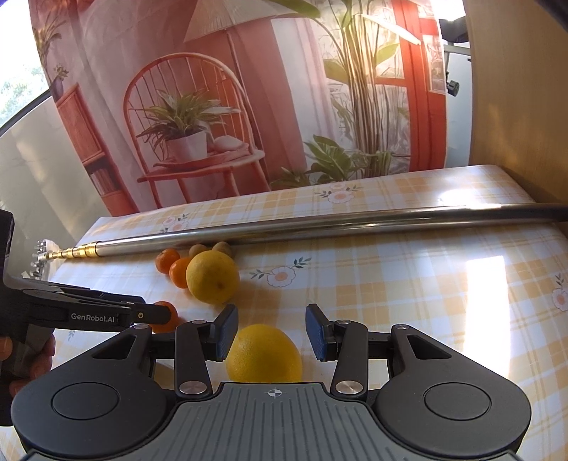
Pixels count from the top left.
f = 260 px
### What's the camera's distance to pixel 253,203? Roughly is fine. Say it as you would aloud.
forty-two centimetres

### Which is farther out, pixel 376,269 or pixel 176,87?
pixel 176,87

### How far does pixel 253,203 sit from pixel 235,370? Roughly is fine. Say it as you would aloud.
thirty centimetres

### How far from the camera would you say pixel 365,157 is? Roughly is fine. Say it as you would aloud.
sixty-two centimetres

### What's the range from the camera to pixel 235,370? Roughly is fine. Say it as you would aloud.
seventeen centimetres

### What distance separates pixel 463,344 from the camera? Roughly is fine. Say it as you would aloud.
seventeen centimetres

